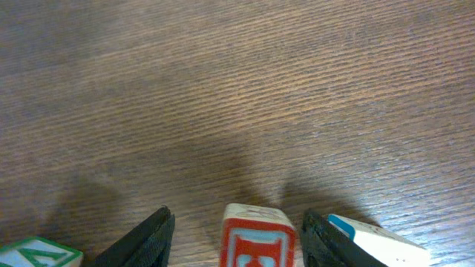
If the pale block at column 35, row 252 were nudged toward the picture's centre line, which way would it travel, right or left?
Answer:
right
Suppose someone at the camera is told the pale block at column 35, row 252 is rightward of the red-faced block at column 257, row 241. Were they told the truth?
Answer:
no
